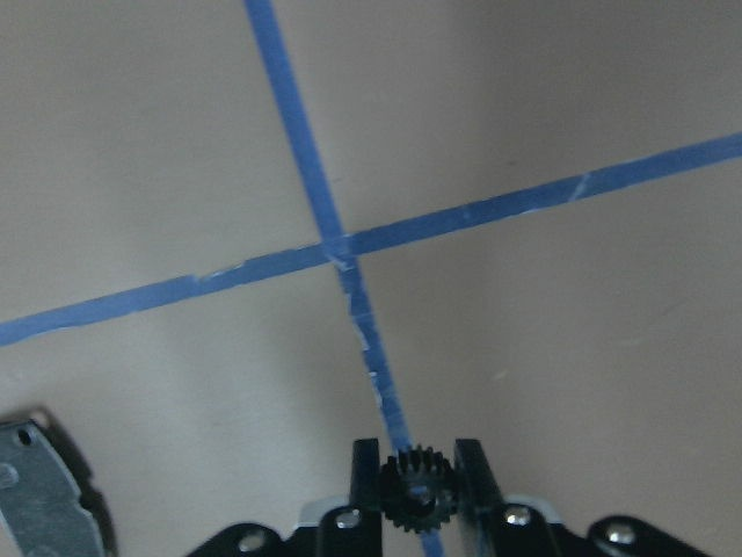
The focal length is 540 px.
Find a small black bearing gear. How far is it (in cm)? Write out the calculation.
Position in the image: (419, 480)
Edges: (380, 489), (456, 489)
Apparent size = 456 - 380 = 76 px
Actual size ≈ 1.9 cm
Distance = focal length × actual size / apparent size = 540 × 1.9 / 76 = 13.5 cm
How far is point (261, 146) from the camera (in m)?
0.217
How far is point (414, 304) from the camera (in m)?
0.233
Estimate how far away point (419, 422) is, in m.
0.246
